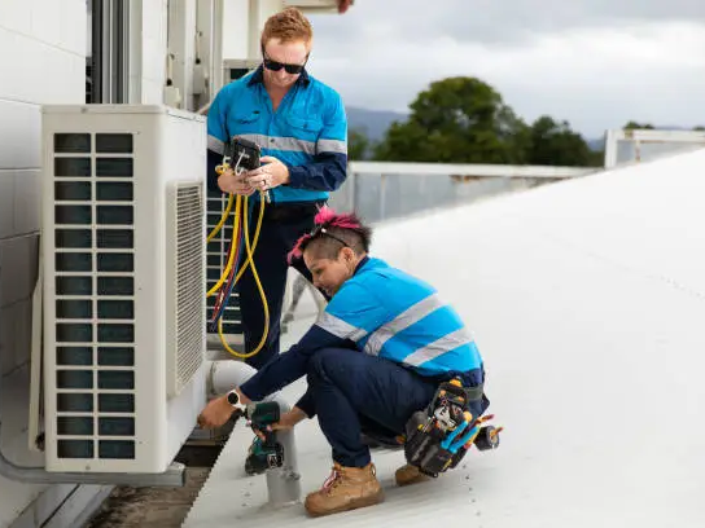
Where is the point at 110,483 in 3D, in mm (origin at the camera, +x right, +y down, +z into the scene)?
(-676, 615, 3302)

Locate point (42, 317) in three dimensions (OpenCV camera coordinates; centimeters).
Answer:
(-84, 15, 320)

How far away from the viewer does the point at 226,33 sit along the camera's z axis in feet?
25.6

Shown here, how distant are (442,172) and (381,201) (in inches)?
137

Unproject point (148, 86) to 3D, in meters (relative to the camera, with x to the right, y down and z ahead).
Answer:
(-0.92, -0.80, 5.33)

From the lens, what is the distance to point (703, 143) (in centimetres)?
2303

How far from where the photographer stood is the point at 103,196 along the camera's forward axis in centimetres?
311

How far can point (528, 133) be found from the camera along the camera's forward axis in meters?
56.6

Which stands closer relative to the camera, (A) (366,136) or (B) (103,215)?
(B) (103,215)

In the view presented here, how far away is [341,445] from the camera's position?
373 cm

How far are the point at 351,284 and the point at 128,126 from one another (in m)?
0.95

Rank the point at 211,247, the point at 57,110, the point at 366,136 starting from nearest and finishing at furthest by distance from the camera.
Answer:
the point at 57,110
the point at 211,247
the point at 366,136

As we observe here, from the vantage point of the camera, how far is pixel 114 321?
3.15 m

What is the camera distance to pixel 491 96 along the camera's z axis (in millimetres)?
56530

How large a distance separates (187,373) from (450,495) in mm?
1048

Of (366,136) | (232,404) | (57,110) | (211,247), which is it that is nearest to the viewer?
(57,110)

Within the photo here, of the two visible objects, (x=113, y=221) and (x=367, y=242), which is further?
(x=367, y=242)

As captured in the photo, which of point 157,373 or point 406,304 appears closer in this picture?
point 157,373

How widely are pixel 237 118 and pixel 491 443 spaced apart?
1480 mm

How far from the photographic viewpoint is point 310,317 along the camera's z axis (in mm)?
8505

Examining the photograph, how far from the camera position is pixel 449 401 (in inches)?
146

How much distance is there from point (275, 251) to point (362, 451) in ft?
3.19

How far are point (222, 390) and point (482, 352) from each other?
3.03 m
